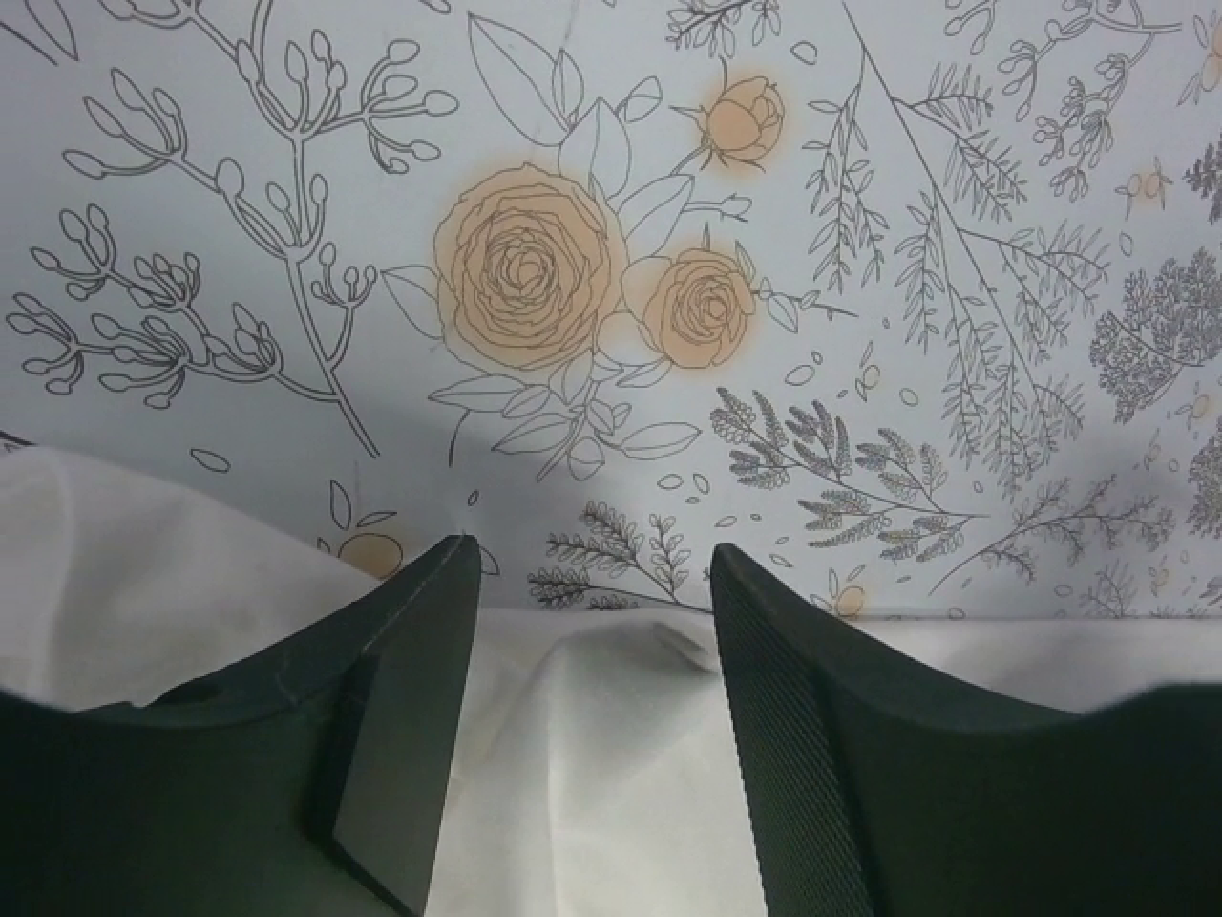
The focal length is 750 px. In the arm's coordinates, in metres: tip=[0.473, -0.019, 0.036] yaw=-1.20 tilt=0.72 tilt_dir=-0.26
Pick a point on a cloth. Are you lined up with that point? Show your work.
Cloth: pixel (596, 803)
Going straight down, the gripper lands at: (550, 522)
Error right in the image ≈ 0.008 m
Error up in the image ≈ -0.075 m
Image right, in the arm's axes = (cos(yaw), sin(yaw)) = (cos(-1.20), sin(-1.20)) = (0.362, -0.932)
Image up, in the arm's axes = (-sin(yaw), cos(yaw)) = (0.932, 0.362)
Move = error right × image right + error up × image up = 0.008 × (0.362, -0.932) + (-0.075) × (0.932, 0.362) = (-0.067, -0.035) m
Goal = tip + move = (0.473, -0.019) + (-0.067, -0.035) = (0.406, -0.054) m
Length of the move = √((-0.067)² + (-0.035)²) = 0.076 m
Lined up (within 0.02 m)? 0.076 ≥ 0.02, so no
